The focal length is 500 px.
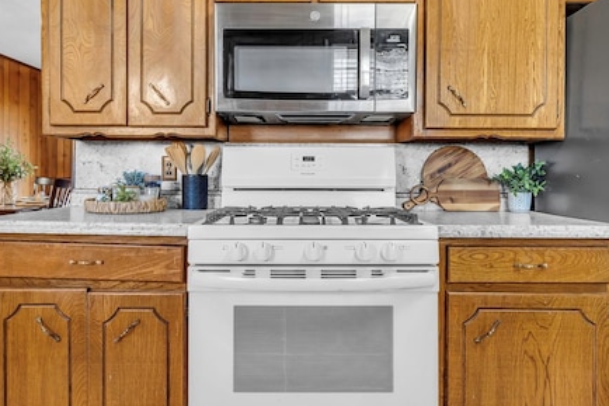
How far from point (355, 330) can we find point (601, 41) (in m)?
1.33

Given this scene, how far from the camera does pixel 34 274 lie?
1687 millimetres

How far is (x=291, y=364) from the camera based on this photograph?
1675 millimetres

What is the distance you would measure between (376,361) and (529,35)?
4.52 feet

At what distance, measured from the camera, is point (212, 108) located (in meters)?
2.00

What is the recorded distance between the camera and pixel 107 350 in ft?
5.52

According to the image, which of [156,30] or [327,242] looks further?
[156,30]

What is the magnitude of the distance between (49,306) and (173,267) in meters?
0.44

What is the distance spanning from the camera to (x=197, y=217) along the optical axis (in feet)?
6.26

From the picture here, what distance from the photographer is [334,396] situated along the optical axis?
1.68 meters

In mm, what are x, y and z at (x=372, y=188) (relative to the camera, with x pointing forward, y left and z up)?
(2183, -295, 64)

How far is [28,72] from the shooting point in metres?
6.64

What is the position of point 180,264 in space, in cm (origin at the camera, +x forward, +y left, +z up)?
(166, 41, -20)

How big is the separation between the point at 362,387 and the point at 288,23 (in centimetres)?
136

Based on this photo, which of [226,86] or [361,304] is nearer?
[361,304]

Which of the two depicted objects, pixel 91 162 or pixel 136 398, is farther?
pixel 91 162

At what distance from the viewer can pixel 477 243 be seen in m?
1.69

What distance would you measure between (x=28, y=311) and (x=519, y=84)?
6.50 feet

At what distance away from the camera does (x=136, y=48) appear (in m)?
1.96

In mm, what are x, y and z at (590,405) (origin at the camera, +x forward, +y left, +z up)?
(1698, -933, -657)

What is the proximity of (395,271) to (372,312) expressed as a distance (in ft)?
0.50
